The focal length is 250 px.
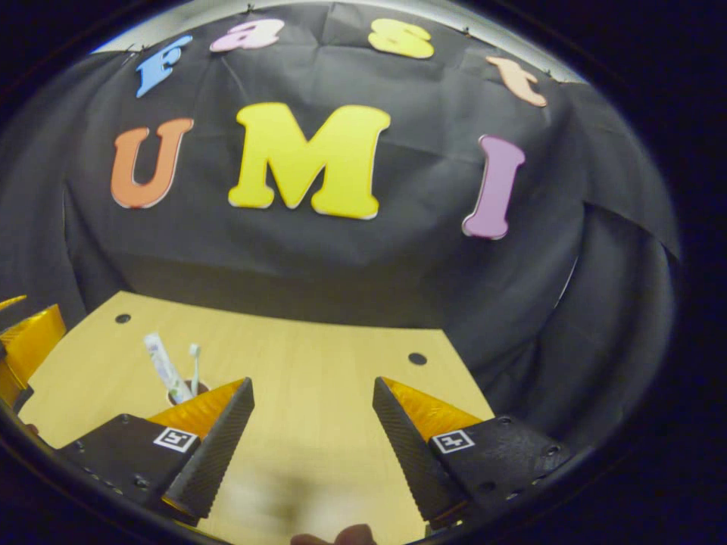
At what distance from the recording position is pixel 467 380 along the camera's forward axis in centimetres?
52.6

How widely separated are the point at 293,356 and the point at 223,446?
1.543ft

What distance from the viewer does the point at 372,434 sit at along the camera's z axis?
0.35 metres

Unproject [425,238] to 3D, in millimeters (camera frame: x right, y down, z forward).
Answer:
(148, -90, 559)

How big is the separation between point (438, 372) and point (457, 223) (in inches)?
16.23

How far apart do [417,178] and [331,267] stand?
0.31 meters

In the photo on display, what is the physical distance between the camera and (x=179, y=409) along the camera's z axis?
0.08 m

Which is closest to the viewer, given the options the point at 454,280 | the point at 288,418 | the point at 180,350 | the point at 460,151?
the point at 288,418

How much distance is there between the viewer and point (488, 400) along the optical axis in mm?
761

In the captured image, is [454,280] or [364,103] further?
[454,280]

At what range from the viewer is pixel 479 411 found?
42.3 cm

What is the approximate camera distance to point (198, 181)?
438mm

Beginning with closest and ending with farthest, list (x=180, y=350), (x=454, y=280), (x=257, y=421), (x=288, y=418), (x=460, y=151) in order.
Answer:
(x=257, y=421)
(x=288, y=418)
(x=180, y=350)
(x=460, y=151)
(x=454, y=280)

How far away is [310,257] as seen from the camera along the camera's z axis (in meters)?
0.55

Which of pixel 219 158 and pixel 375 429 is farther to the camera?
pixel 219 158

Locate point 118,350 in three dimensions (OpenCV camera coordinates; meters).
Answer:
(-0.554, 0.209, 0.311)

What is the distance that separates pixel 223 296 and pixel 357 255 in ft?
1.24

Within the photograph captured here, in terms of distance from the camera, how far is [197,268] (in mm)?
515

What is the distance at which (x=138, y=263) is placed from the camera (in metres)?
0.47

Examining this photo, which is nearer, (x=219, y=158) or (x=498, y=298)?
(x=219, y=158)

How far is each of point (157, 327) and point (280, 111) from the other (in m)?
0.68

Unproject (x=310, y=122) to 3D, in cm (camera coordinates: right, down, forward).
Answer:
(-9.7, -38.3, 43.6)

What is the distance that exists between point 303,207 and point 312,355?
1.266 feet
